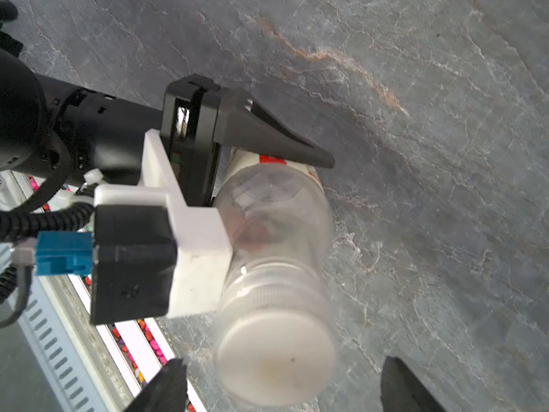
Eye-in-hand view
Measured from the fingertips, the white cap @ (282,303) is 1in away.
